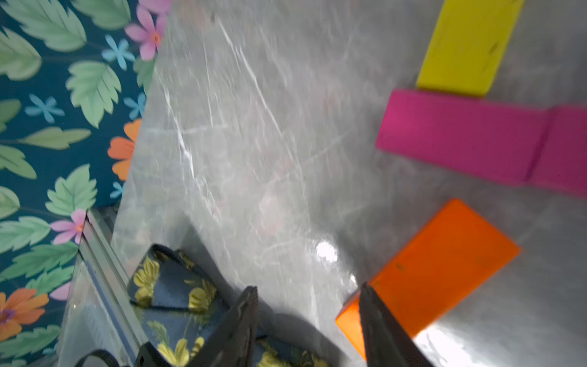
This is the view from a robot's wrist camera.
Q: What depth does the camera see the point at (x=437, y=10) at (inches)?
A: From where the picture was taken, the point at (x=437, y=10) is about 4.1 in away.
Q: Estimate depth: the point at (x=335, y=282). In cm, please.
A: The distance from the camera to the point at (x=335, y=282) is 13.2 cm.
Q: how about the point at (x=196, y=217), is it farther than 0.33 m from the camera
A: no
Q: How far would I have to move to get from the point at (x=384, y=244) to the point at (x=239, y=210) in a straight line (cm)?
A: The point at (x=384, y=244) and the point at (x=239, y=210) are 11.1 cm apart.
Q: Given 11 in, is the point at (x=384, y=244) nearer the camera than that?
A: yes
